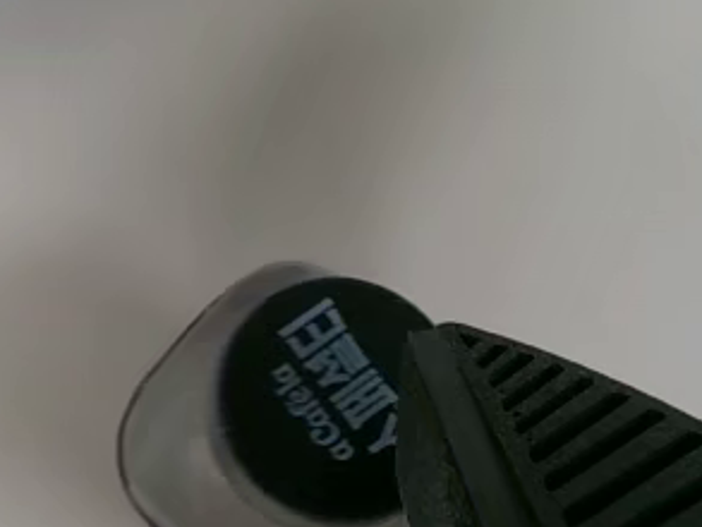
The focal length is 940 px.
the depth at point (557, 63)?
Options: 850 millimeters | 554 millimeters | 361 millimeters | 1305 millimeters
361 millimeters

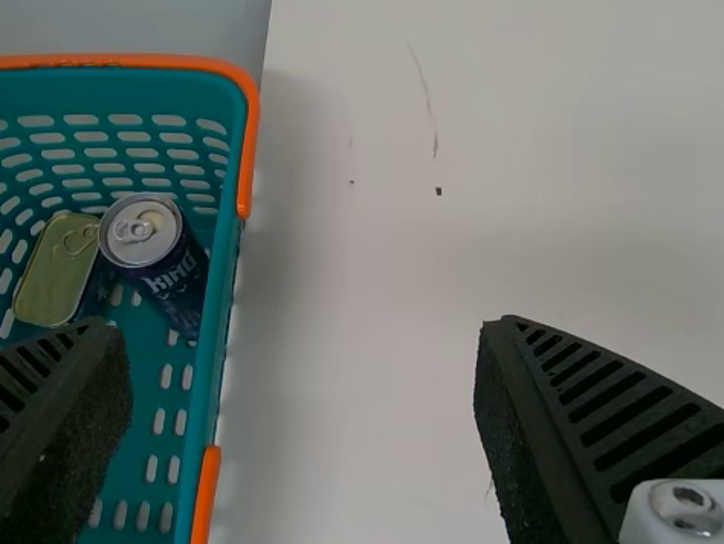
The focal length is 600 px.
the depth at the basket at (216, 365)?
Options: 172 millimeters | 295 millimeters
295 millimeters

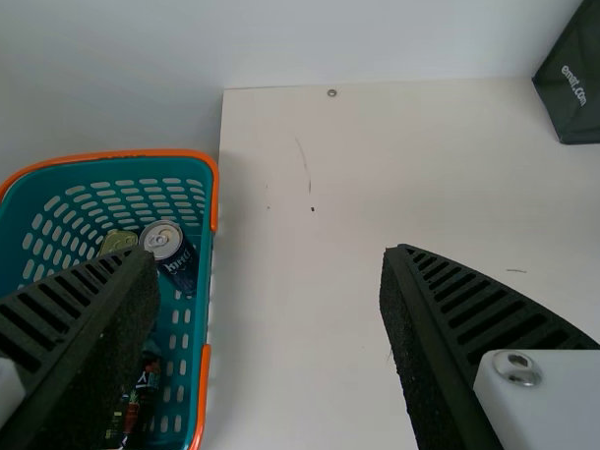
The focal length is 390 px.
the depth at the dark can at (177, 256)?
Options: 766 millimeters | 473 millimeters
473 millimeters

